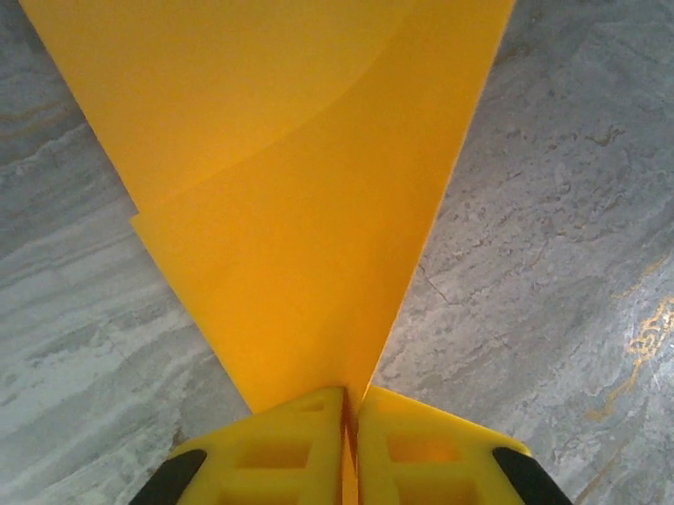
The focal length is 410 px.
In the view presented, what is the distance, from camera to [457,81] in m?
0.114

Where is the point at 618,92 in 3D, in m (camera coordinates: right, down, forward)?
(0.091, -0.053, 0.134)

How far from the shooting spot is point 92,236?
89 mm

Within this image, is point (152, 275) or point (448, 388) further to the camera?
point (448, 388)

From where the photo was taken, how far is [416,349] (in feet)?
0.370

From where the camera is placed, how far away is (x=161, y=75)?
8.7 centimetres

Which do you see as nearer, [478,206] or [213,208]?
[213,208]

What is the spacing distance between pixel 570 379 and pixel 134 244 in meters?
0.131

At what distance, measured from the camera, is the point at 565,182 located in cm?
12.7

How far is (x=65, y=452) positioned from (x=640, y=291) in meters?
0.171

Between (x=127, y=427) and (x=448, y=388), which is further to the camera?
(x=448, y=388)

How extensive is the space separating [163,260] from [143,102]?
0.111ft

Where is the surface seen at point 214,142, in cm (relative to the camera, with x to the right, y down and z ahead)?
(-2.9, -2.5, 9.2)

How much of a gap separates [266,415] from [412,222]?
0.200 feet

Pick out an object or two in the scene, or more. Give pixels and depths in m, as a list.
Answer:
- orange-yellow paper (305, 242): 0.100 m

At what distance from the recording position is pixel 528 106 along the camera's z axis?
0.403 ft

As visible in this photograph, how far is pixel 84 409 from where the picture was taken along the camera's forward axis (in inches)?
3.50

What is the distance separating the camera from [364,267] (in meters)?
0.106
